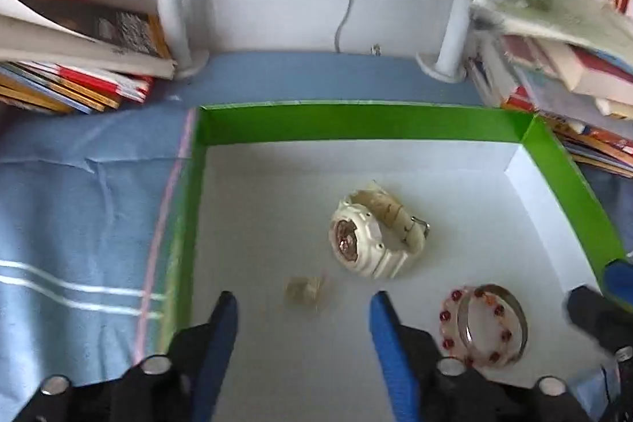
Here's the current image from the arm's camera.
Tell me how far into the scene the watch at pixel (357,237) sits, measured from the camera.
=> 21 cm.
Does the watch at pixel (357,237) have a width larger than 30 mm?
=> Yes.
